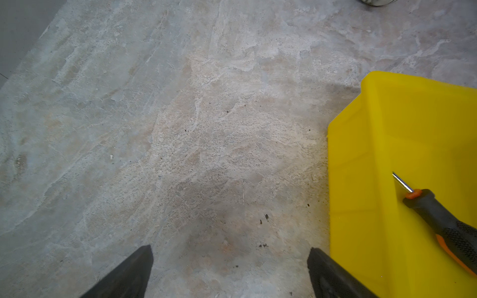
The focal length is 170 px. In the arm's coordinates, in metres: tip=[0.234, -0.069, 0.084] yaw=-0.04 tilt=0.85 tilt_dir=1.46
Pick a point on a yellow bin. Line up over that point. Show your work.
Yellow bin: pixel (405, 129)
Going straight down, the gripper lands at: (229, 236)
Offset right in the picture ≈ 0.200 m
Offset up in the picture ≈ 0.103 m
Picture right, in the arm's axes = (cos(yaw), sin(yaw)) = (cos(-0.04), sin(-0.04)) = (0.999, -0.040)
Picture up, in the arm's axes = (-sin(yaw), cos(yaw)) = (0.040, 0.999)
Move = offset right * picture right + offset up * picture up = 0.200 * (0.999, -0.040) + 0.103 * (0.040, 0.999) = (0.204, 0.095) m
Goal = tip + move = (0.234, -0.069) + (0.204, 0.095) = (0.438, 0.026) m
Distance to move = sqrt(0.204^2 + 0.095^2) = 0.225 m
Lined up already (within 0.02 m)? 0.225 >= 0.02, so no
